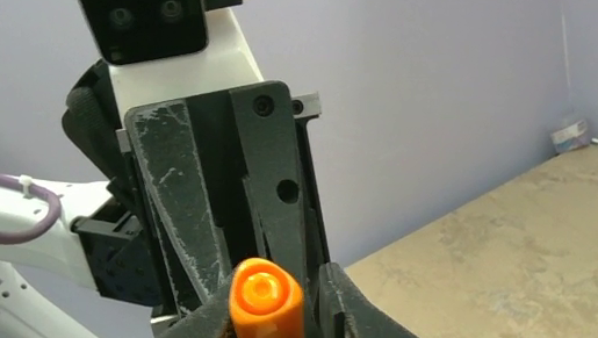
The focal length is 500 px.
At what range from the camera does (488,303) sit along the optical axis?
61.3 cm

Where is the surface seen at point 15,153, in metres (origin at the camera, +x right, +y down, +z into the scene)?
(-0.360, -0.019, 0.632)

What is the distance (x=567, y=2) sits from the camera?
821 millimetres

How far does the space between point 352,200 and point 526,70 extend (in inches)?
14.20

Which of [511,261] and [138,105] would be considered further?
[511,261]

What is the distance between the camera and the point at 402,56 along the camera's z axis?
76.8 cm

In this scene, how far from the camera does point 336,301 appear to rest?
0.11 metres

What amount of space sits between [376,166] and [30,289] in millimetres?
530

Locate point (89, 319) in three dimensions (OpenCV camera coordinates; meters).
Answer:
(-0.316, 0.228, 0.733)

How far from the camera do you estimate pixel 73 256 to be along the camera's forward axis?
12.43 inches

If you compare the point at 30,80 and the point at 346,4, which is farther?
the point at 346,4

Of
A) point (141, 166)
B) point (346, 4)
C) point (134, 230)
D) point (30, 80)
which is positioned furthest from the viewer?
point (346, 4)

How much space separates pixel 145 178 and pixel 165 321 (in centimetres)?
6.4

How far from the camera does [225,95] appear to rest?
185 millimetres

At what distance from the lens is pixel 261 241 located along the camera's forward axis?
16.1cm

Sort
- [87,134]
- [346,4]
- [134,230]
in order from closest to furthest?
[87,134], [134,230], [346,4]

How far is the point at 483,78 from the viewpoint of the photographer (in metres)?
0.82

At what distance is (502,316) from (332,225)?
30.7cm

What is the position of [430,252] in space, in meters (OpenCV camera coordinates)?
(0.196, 0.125, 0.744)

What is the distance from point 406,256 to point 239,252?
613mm

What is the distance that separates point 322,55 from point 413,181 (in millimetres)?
264

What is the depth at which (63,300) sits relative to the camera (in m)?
0.71
